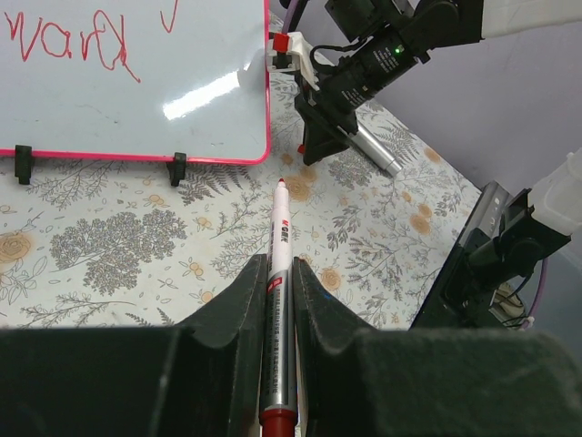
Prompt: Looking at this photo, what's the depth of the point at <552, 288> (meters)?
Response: around 0.628m

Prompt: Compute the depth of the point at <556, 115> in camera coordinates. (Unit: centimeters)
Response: around 63.9cm

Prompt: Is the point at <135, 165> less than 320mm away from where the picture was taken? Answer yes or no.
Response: no

